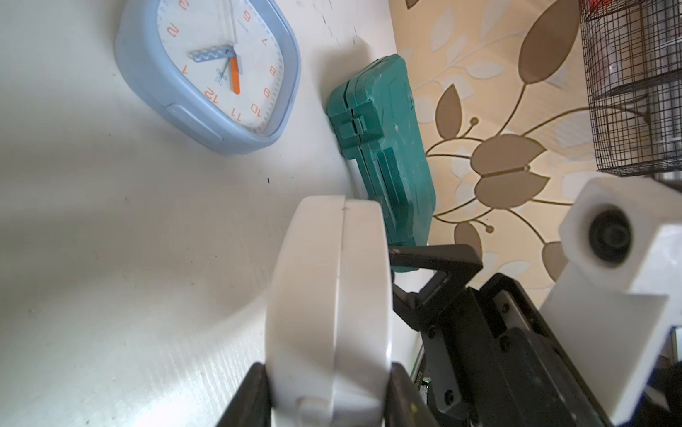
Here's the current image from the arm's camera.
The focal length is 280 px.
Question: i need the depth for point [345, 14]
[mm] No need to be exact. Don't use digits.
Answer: Three hundred ninety-one millimetres

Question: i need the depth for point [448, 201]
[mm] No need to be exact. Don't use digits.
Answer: Six hundred eighty-seven millimetres

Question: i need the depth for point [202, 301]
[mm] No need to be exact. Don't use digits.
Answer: One hundred fifty-seven millimetres

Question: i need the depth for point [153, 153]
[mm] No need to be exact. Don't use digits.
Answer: One hundred forty-three millimetres

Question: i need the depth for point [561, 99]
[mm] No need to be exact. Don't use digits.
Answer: Five hundred fifty-nine millimetres

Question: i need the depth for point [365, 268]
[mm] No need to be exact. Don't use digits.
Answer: Ninety-two millimetres

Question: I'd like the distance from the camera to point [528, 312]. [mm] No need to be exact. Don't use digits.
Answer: One hundred sixty-five millimetres

